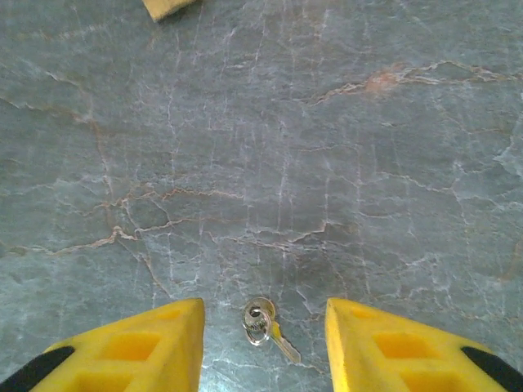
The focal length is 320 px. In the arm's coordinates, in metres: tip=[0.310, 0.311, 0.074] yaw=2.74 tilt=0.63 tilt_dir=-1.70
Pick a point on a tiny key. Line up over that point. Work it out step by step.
Tiny key: at (267, 326)
Going straight down, the gripper lands at: (288, 286)
Gap right in the image ≈ -0.010 m
Gap up in the image ≈ -0.018 m
Image right, in the arm's axes = (cos(yaw), sin(yaw)) = (cos(2.74), sin(2.74)) = (-0.920, 0.391)
Image up, in the arm's axes = (-sin(yaw), cos(yaw)) = (-0.391, -0.920)
Move = gap right · image right + gap up · image up = -0.010 · (-0.920, 0.391) + (-0.018) · (-0.391, -0.920) = (0.016, 0.013) m
New position = tip + move = (0.310, 0.311) + (0.016, 0.013) = (0.326, 0.324) m
Distance to move = √(0.016² + 0.013²) = 0.021 m
Lined up before the move (within 0.02 m)? 0.021 ≥ 0.02, so no
